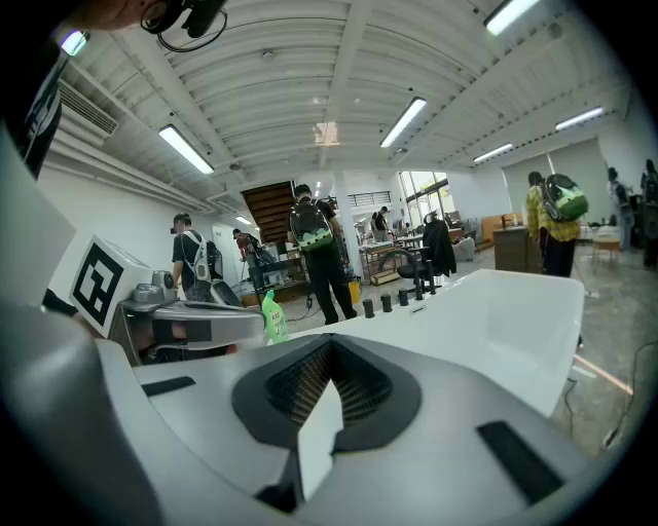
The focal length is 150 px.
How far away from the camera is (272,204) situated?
395.1 cm

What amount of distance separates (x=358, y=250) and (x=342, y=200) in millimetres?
1155

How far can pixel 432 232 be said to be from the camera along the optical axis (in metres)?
1.773

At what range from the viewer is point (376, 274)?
3.074 metres

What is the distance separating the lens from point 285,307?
2684 millimetres

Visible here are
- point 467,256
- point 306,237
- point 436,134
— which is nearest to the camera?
point 306,237

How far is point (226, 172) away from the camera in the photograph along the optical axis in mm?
2562

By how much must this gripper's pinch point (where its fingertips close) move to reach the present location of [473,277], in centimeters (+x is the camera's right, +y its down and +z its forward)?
(94.1, 8.0, 69.4)

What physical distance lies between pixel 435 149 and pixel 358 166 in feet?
6.760

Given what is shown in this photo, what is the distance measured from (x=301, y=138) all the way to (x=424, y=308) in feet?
9.683

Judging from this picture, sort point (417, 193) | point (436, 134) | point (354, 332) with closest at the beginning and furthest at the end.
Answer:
point (354, 332), point (436, 134), point (417, 193)

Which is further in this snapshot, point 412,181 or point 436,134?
point 412,181

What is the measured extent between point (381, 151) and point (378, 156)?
0.818 feet

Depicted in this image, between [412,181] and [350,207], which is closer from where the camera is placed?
[350,207]

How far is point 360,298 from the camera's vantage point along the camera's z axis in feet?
7.910

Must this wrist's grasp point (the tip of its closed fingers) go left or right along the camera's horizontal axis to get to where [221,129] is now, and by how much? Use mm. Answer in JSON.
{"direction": "left", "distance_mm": 1530}

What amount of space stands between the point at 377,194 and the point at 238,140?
4264mm

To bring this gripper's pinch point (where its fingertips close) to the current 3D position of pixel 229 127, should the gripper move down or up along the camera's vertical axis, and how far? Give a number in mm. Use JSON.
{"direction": "up", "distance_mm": 1879}

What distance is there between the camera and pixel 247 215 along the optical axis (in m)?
4.498

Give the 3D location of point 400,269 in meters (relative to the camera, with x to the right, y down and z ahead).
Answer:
(0.947, 0.163, 2.005)

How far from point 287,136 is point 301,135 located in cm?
24.2

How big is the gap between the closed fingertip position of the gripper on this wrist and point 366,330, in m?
0.616

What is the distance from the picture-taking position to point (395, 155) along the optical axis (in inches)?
128.07

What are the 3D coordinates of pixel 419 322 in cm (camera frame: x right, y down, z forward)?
(42.5, 30.8, 65.0)

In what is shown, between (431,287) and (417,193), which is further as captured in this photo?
(417,193)

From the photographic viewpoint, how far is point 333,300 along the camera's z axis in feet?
8.365

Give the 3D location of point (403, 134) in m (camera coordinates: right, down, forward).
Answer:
(1.439, -2.457, 2.425)
